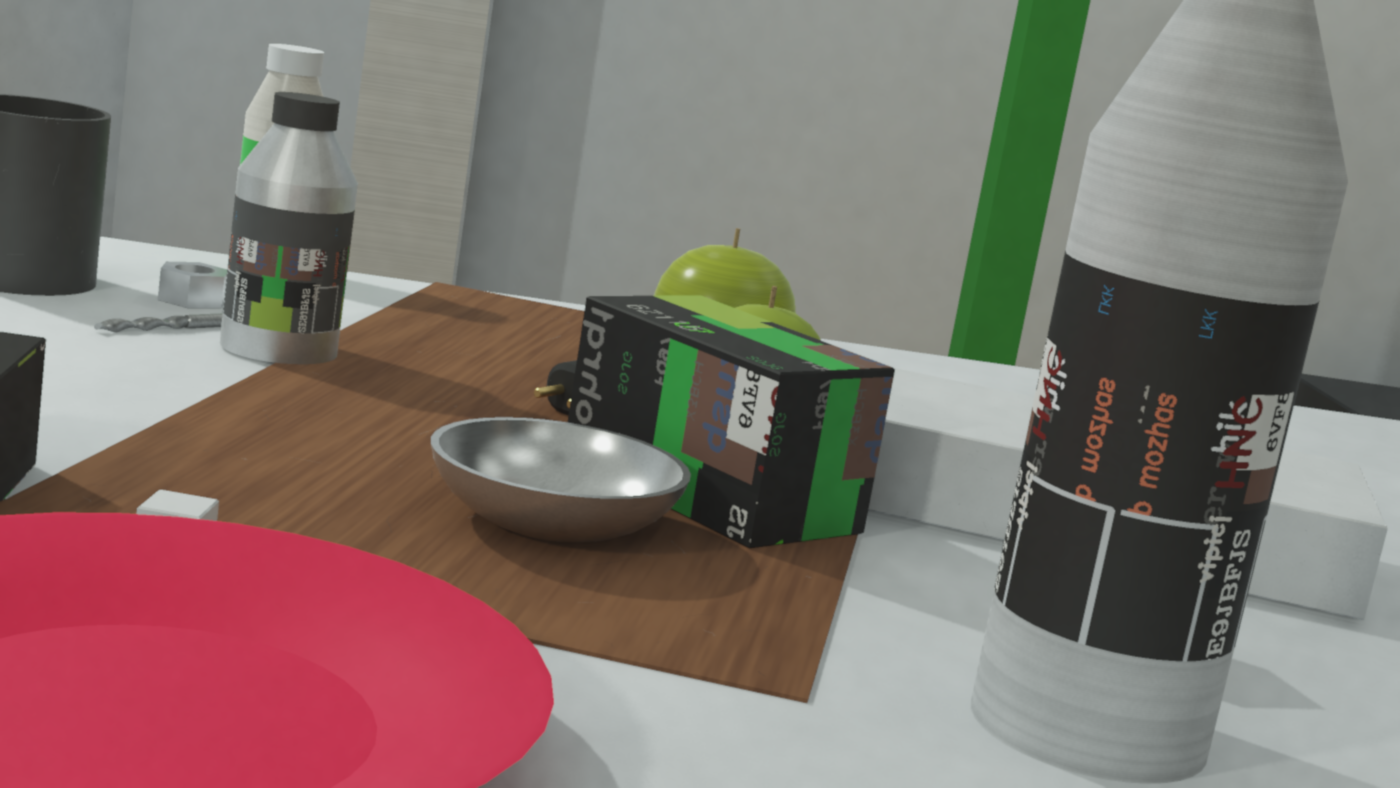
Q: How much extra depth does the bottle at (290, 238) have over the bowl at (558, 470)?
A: Approx. 4.6 inches
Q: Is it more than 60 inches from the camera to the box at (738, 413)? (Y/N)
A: N
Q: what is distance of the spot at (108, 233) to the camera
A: Approx. 178.4 inches
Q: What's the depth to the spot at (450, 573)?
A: Approx. 25.7 inches
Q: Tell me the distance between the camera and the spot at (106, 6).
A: Approx. 170.6 inches
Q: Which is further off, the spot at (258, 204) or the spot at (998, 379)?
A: The spot at (998, 379)
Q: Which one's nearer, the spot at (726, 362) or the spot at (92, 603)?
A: The spot at (92, 603)
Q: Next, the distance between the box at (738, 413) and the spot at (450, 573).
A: Approx. 5.5 inches
